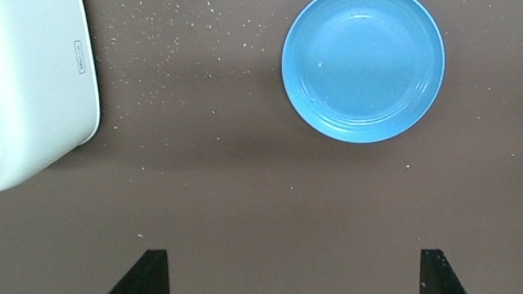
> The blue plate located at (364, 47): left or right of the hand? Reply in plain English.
Hmm, right.
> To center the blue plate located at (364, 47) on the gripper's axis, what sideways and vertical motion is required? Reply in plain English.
It's 6.1 cm right and 9.1 cm up.
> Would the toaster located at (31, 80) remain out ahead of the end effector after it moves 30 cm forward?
no
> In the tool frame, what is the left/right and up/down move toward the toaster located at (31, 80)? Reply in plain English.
It's 26.0 cm left and 5.7 cm up in the gripper's frame.
